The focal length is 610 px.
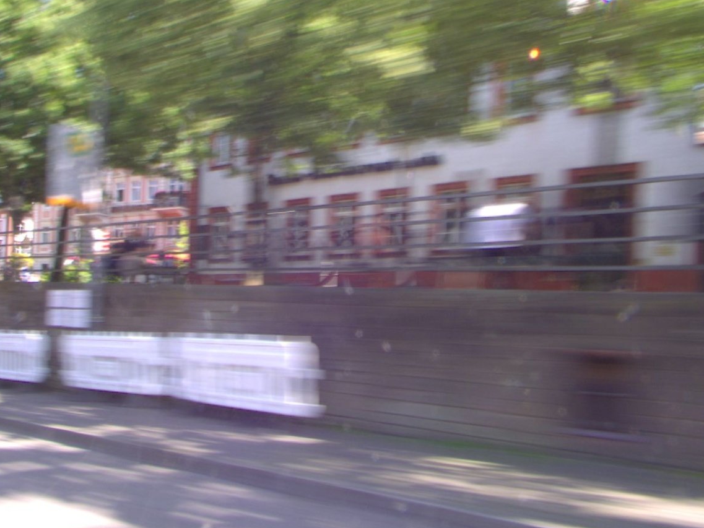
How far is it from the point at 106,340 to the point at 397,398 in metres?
4.97

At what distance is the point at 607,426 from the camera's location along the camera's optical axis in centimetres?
583

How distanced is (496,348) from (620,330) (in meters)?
1.13

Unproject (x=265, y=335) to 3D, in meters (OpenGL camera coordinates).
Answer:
(-1.15, -0.92, -8.00)

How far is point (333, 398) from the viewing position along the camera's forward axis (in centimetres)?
729

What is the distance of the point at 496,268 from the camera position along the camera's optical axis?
800 centimetres

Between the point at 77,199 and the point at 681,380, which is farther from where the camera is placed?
the point at 77,199

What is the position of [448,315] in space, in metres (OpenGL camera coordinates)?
(1.02, -0.54, -6.62)

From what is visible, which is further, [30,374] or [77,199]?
[30,374]

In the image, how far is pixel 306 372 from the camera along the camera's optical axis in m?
6.89

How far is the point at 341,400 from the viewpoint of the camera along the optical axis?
23.7 feet

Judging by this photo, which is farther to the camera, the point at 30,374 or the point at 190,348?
the point at 30,374

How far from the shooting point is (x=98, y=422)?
7.41 m

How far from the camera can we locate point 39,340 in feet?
34.0

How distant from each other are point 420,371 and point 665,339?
234 centimetres

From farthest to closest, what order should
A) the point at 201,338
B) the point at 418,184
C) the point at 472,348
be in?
1. the point at 418,184
2. the point at 201,338
3. the point at 472,348

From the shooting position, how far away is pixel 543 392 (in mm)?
5994

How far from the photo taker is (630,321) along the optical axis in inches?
224

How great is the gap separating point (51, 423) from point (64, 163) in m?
4.22

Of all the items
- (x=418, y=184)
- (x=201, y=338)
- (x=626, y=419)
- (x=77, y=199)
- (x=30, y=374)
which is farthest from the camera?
(x=418, y=184)

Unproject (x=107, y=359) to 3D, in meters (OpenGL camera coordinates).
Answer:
(-3.95, -1.47, -9.42)

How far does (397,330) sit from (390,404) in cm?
81

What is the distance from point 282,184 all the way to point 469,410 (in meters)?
18.8
